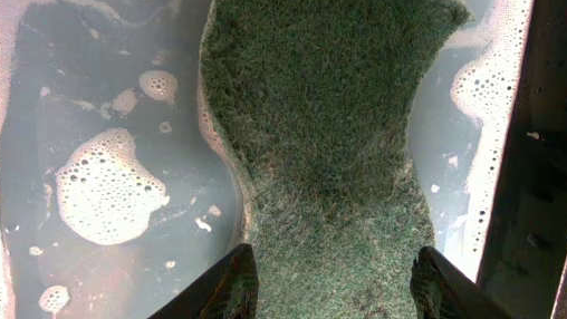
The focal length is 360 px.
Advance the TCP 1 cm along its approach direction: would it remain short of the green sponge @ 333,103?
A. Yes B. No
A. Yes
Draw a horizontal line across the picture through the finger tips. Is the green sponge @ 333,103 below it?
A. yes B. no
B. no
